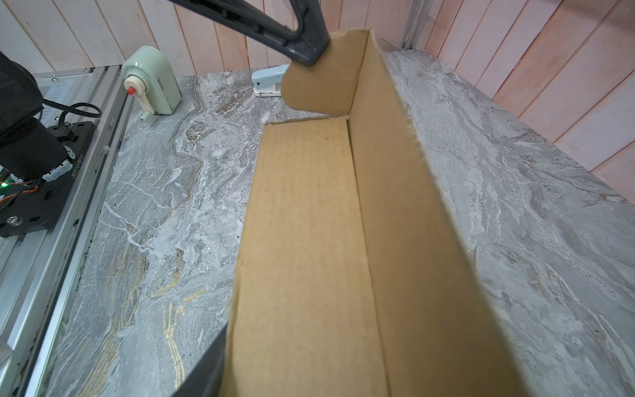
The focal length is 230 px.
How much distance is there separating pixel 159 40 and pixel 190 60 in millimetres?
68

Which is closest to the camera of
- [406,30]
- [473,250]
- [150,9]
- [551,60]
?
[473,250]

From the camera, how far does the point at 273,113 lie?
1.391ft

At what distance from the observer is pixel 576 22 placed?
0.388m

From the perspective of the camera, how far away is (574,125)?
1.317 ft

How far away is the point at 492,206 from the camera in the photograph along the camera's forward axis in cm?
32.6

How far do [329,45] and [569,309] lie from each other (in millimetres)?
338

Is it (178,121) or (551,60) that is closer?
(178,121)

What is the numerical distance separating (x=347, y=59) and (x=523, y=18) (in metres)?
0.558

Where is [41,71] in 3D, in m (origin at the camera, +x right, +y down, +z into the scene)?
(-0.621, -0.267, 0.470)

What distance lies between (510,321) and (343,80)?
0.276 metres

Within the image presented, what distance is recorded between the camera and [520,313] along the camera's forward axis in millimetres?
246

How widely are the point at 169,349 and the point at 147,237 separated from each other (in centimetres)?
12.7

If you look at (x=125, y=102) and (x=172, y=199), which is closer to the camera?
(x=172, y=199)

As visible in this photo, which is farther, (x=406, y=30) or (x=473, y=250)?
(x=406, y=30)

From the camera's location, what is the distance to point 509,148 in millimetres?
401

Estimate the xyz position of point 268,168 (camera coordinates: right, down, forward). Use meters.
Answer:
(-0.025, -0.014, 0.114)

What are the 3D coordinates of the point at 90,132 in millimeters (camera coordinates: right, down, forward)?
(-371, -100, 348)

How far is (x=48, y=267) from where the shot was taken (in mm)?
235

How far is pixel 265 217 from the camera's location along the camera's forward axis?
0.097m

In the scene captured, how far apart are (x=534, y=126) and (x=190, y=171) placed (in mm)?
613

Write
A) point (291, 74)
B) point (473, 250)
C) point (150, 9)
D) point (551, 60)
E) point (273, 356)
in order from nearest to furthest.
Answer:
point (273, 356)
point (291, 74)
point (473, 250)
point (551, 60)
point (150, 9)

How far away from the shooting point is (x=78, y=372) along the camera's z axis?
0.191m
